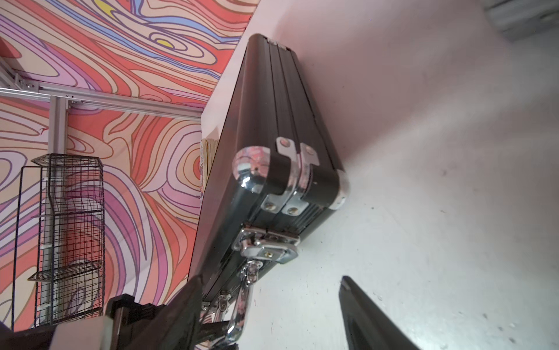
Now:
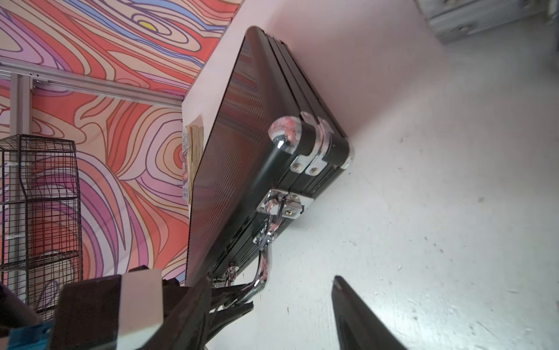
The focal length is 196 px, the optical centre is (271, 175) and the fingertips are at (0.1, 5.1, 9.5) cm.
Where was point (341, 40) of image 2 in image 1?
[358, 42]
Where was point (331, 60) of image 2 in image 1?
[347, 67]
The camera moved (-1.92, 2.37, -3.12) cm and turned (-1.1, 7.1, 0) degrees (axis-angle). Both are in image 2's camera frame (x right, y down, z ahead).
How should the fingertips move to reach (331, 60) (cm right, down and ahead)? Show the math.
Same point in image 1: (347, 67)
Lens distortion: small
Corrected for the turn = (347, 67) rotated by (1.1, -7.1, 0) degrees = (321, 66)
Disparity in x = 321 - 331 = -10 px
Pixels from centre = 321 - 271 = 50 px
Depth = (focal length * move right - pixels from centre * move ahead) / disparity = (196 * (-1.92) - 50 * (-3.12)) / (-10) = (-376.32 - (-156)) / (-10) = -220.32 / (-10) = 22.0 cm
Right of the camera ~ 6.8 cm
Down from the camera ~ -12.0 cm
Offset = (right, down, depth) - fingertips = (6.8, -12.0, 22.0) - (0.1, 5.1, 9.5) = (6.7, -17.1, 12.5) cm
Between the fingers? no
